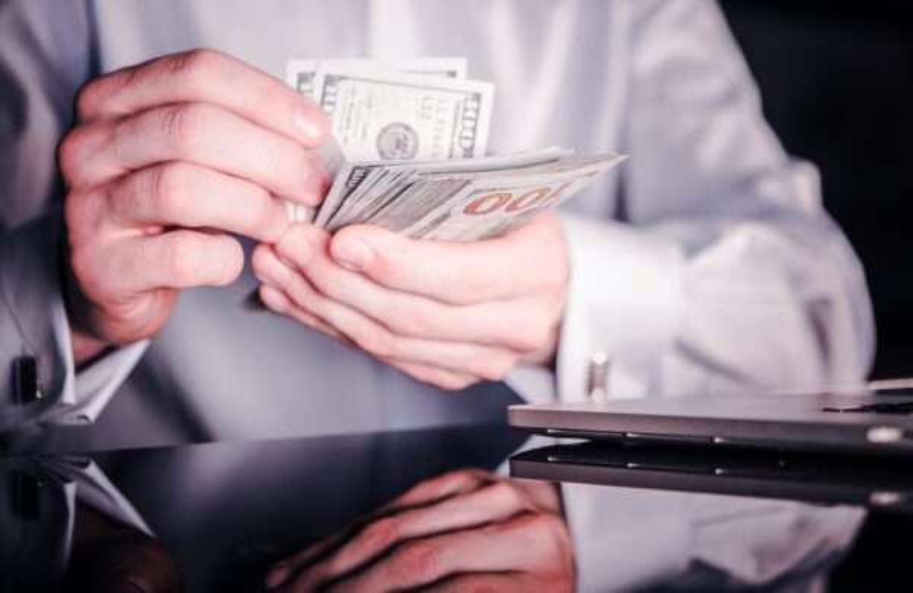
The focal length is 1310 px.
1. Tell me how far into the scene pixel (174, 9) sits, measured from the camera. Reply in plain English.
Close to 21.9 in.
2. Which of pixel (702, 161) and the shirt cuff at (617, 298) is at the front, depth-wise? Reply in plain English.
the shirt cuff at (617, 298)
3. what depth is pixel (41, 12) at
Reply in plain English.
21.2 in.
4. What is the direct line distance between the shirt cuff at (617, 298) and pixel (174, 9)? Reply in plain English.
Approximately 8.9 in.
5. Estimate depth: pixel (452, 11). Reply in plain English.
Depth: 23.9 in.
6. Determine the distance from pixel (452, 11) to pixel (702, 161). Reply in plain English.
About 5.5 in.
